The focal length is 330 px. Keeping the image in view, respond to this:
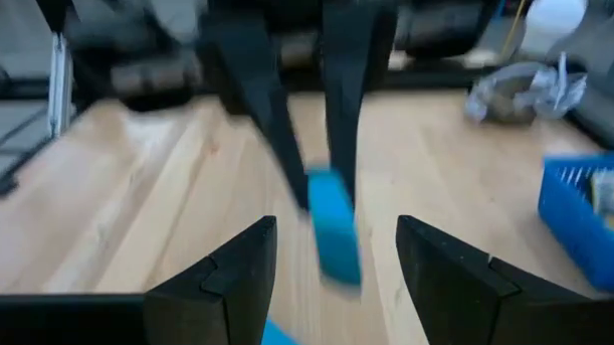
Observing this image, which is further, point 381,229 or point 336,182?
point 381,229

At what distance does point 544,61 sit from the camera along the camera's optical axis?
0.419 m

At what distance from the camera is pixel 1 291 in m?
0.266

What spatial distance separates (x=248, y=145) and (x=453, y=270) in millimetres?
383

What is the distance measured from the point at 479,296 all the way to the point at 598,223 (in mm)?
245

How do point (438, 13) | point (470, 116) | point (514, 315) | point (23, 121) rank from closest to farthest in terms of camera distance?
1. point (514, 315)
2. point (438, 13)
3. point (470, 116)
4. point (23, 121)

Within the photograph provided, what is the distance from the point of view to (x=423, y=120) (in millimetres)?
471

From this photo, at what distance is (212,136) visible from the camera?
0.455m

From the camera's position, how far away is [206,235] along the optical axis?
0.310 metres

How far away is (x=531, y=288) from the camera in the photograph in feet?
0.197

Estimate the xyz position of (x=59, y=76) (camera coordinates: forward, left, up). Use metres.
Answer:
(0.479, 0.369, 0.142)

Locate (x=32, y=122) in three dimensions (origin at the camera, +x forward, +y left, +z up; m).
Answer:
(0.507, 0.434, 0.080)

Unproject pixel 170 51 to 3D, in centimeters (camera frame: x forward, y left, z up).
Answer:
(14.9, 6.3, 5.6)

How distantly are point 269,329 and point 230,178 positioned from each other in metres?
0.191

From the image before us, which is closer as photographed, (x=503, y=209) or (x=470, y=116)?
(x=503, y=209)

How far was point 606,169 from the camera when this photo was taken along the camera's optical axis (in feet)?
0.962

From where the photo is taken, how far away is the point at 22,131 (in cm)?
48.3

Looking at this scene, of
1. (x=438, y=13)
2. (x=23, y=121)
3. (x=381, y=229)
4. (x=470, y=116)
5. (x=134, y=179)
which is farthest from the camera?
(x=23, y=121)

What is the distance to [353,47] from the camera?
0.410ft

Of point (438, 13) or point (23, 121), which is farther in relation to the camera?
point (23, 121)

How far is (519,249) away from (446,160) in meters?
0.137

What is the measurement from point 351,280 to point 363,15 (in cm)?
9.7

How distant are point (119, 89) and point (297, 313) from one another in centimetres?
19.1
